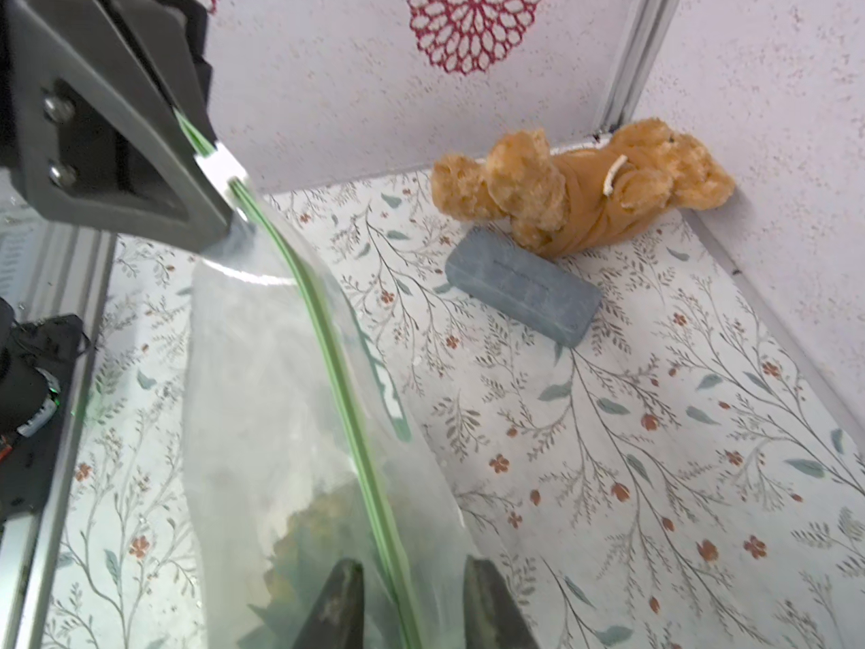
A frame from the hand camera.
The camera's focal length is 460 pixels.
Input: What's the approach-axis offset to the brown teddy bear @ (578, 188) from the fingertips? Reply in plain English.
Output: Around 41 cm to go.
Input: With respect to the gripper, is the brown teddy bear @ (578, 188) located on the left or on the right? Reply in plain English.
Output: Right!
